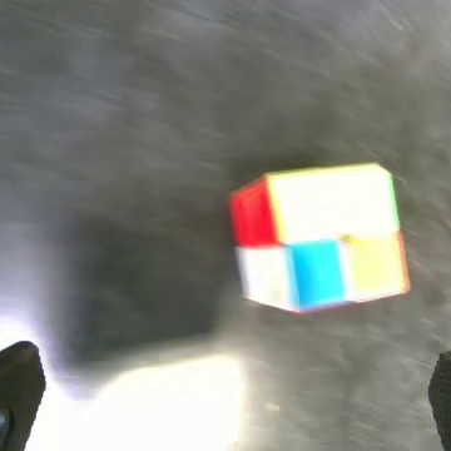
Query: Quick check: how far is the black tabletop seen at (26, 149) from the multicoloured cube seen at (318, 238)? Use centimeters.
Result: roughly 12.9 centimeters
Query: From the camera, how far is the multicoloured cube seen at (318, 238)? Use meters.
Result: roughly 0.156 meters
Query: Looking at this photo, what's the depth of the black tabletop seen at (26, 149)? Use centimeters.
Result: roughly 17.6 centimeters
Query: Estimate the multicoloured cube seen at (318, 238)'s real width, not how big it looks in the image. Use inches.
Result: roughly 2.9 inches
